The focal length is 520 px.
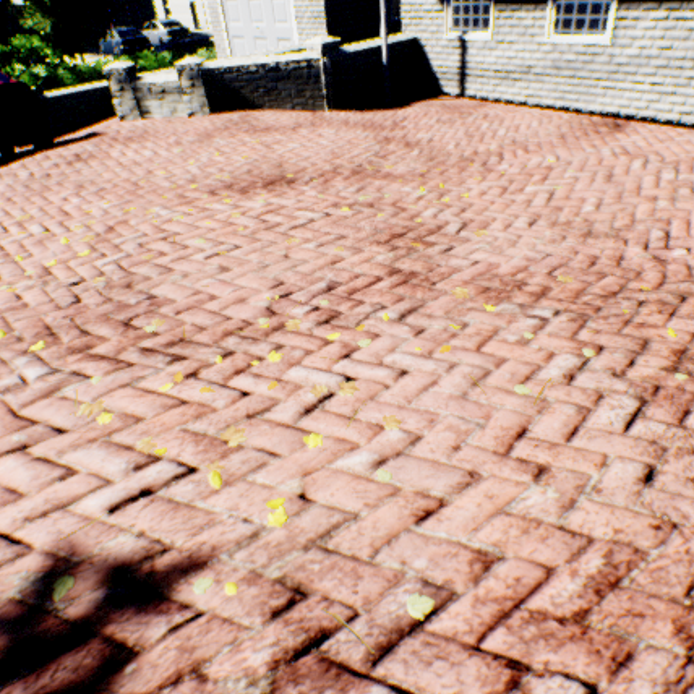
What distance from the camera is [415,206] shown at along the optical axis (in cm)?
526

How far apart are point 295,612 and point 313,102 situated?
8413 mm

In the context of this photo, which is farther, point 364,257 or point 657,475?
point 364,257

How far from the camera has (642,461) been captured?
2.66 metres

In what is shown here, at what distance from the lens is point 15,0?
104ft

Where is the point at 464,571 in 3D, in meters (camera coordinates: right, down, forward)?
(0.49, 0.91, 2.27)

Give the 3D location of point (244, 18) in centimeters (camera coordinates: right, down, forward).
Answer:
(-276, -882, 1299)

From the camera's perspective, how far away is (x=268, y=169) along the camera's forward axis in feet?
20.7

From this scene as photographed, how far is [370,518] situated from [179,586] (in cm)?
85

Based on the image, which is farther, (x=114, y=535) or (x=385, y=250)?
(x=385, y=250)

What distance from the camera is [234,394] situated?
10.3 ft

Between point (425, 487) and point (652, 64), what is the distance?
24.3 ft

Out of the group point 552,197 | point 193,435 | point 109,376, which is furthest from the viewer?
point 552,197

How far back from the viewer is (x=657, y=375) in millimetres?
3152

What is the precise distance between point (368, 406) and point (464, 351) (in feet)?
2.62

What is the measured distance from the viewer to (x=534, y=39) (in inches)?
308

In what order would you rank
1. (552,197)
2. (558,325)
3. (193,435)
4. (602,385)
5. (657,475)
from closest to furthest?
(657,475) → (193,435) → (602,385) → (558,325) → (552,197)

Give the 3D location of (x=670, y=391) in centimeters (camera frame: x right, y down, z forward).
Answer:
(187, 24, 304)

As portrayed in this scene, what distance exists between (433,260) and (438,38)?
6.92m

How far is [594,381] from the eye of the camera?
10.3ft

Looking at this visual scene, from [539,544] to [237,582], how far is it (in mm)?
1289

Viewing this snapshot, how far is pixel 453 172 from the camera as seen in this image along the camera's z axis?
610 cm

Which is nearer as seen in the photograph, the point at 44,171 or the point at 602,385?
the point at 602,385
